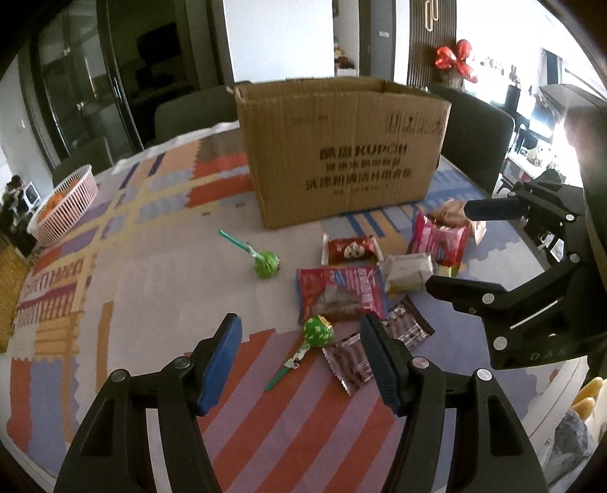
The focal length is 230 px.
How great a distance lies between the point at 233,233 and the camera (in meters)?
0.276

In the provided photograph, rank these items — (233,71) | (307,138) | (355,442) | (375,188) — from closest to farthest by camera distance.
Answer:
(355,442) < (307,138) < (375,188) < (233,71)

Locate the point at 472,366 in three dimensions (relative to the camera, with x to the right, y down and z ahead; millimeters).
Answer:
(158, 100, 155)

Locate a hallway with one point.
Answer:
(349, 41)

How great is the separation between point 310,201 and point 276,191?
1.65 inches

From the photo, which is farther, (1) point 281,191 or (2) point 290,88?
(2) point 290,88

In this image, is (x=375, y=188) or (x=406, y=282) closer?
(x=406, y=282)

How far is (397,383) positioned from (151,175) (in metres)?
0.550

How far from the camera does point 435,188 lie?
31.9cm

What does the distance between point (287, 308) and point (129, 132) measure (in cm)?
167.8

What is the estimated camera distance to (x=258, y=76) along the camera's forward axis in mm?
1011

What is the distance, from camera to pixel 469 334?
176mm

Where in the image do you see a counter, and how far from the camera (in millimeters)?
(151, 288), 231 millimeters

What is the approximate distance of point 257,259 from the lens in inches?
8.59

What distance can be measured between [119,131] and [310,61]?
1322 mm

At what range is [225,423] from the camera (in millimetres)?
146

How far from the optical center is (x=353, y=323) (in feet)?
0.643

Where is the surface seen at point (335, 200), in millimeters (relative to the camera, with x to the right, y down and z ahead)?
(40, -66, 257)

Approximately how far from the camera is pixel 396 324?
184 millimetres
